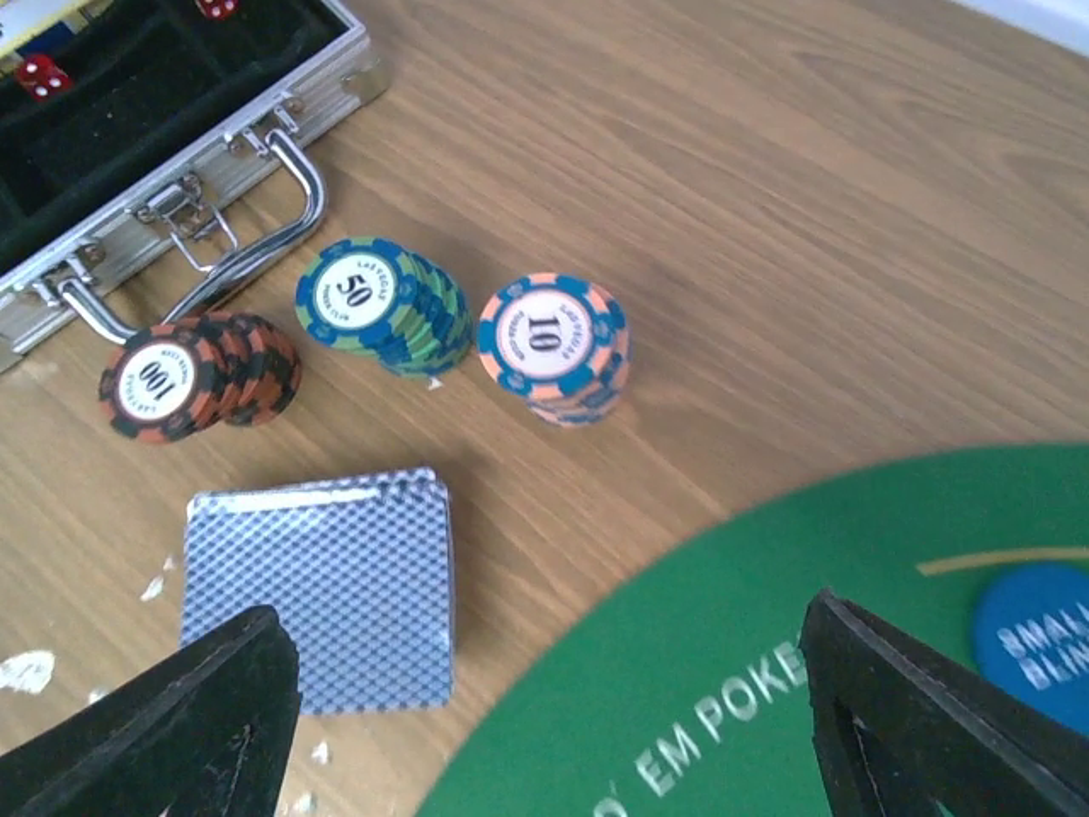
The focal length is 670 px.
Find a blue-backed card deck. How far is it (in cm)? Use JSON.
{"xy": [349, 554], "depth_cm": 20.6}
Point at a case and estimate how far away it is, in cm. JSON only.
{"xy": [123, 169], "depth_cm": 24.5}
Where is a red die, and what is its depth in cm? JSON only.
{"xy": [39, 75], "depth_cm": 28.8}
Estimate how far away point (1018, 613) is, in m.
0.202
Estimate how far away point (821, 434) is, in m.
0.230
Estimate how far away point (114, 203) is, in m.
0.246
